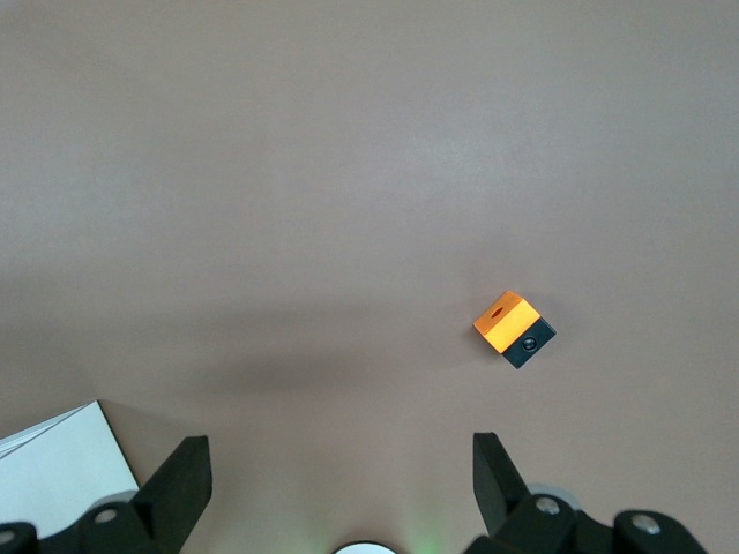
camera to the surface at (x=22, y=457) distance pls 53.3 cm
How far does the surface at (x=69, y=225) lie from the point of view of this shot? 65.3 cm
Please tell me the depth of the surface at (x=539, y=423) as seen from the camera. 67.2 cm
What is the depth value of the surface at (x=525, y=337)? 57.9 cm
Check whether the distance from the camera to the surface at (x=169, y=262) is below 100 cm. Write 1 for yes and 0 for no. 1
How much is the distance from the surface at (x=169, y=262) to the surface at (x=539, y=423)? 60.3 cm
